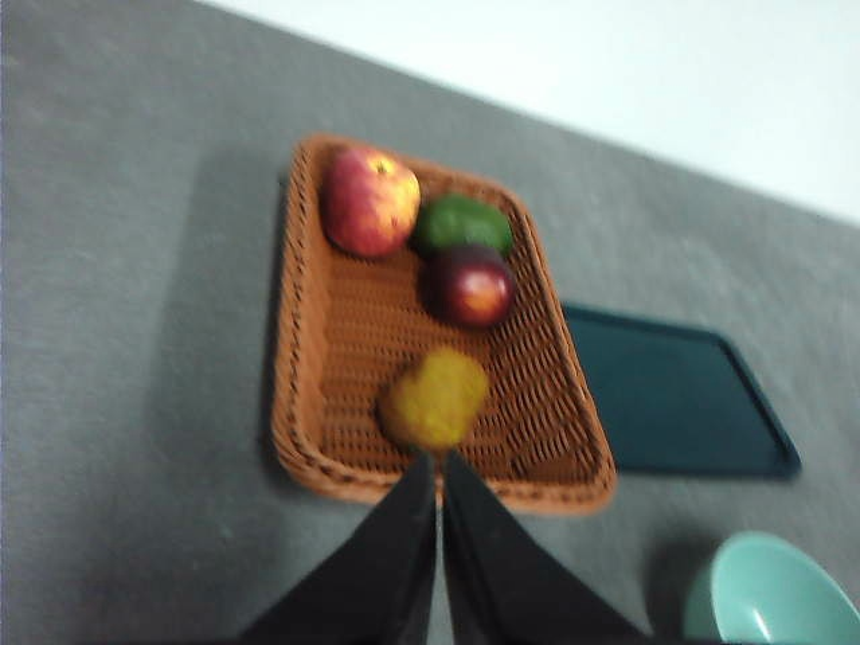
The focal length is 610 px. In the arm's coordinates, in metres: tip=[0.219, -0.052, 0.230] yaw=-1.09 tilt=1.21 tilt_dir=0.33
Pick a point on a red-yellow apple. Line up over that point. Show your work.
Red-yellow apple: pixel (370, 200)
Where the gripper would land: below the picture
Error right in the picture ≈ -0.003 m
Error up in the picture ≈ 0.290 m
Picture right, in the arm's axes = (cos(yaw), sin(yaw)) = (cos(-1.09), sin(-1.09)) = (0.462, -0.887)
Picture up, in the arm's axes = (-sin(yaw), cos(yaw)) = (0.887, 0.462)
Move = error right × picture right + error up × picture up = -0.003 × (0.462, -0.887) + 0.290 × (0.887, 0.462) = (0.256, 0.137) m
Target = tip + move = (0.219, -0.052) + (0.256, 0.137) = (0.475, 0.085) m
Length of the move = √(0.256² + 0.137²) = 0.290 m
Lined up to begin with (within 0.02 m)? 0.290 ≥ 0.02, so no
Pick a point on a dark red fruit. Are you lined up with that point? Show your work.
Dark red fruit: pixel (470, 285)
Where the gripper would land: below the picture
Error right in the picture ≈ 0.076 m
Error up in the picture ≈ 0.252 m
Picture right, in the arm's axes = (cos(yaw), sin(yaw)) = (cos(-1.09), sin(-1.09)) = (0.462, -0.887)
Picture up, in the arm's axes = (-sin(yaw), cos(yaw)) = (0.887, 0.462)
Move = error right × picture right + error up × picture up = 0.076 × (0.462, -0.887) + 0.252 × (0.887, 0.462) = (0.259, 0.049) m
Target = tip + move = (0.219, -0.052) + (0.259, 0.049) = (0.478, -0.003) m
Length of the move = √(0.259² + 0.049²) = 0.264 m
Lined up (within 0.02 m)? 0.264 ≥ 0.02, so no
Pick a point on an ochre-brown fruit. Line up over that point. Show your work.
Ochre-brown fruit: pixel (433, 398)
Where the gripper would land: below the picture
Error right in the picture ≈ 0.053 m
Error up in the picture ≈ 0.151 m
Picture right, in the arm's axes = (cos(yaw), sin(yaw)) = (cos(-1.09), sin(-1.09)) = (0.462, -0.887)
Picture up, in the arm's axes = (-sin(yaw), cos(yaw)) = (0.887, 0.462)
Move = error right × picture right + error up × picture up = 0.053 × (0.462, -0.887) + 0.151 × (0.887, 0.462) = (0.158, 0.023) m
Target = tip + move = (0.219, -0.052) + (0.158, 0.023) = (0.377, -0.029) m
Length of the move = √(0.158² + 0.023²) = 0.160 m
Lined up to begin with (within 0.02 m)? 0.160 ≥ 0.02, so no
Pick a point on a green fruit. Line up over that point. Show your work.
Green fruit: pixel (460, 223)
Where the gripper would land: below the picture
Error right in the picture ≈ 0.067 m
Error up in the picture ≈ 0.315 m
Picture right, in the arm's axes = (cos(yaw), sin(yaw)) = (cos(-1.09), sin(-1.09)) = (0.462, -0.887)
Picture up, in the arm's axes = (-sin(yaw), cos(yaw)) = (0.887, 0.462)
Move = error right × picture right + error up × picture up = 0.067 × (0.462, -0.887) + 0.315 × (0.887, 0.462) = (0.310, 0.086) m
Target = tip + move = (0.219, -0.052) + (0.310, 0.086) = (0.529, 0.034) m
Length of the move = √(0.310² + 0.086²) = 0.322 m
Lined up to begin with (within 0.02 m)? 0.322 ≥ 0.02, so no
